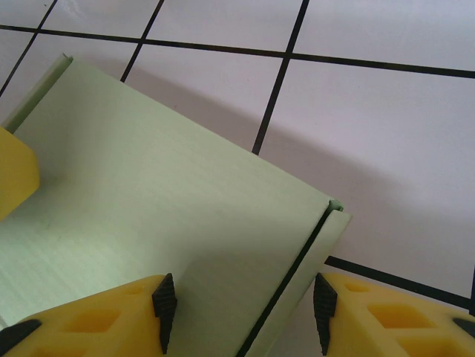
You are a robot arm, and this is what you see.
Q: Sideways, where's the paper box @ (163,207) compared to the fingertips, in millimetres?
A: Something like 29 millimetres left.
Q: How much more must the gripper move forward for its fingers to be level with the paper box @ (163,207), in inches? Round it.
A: About 1 inch, forward only.
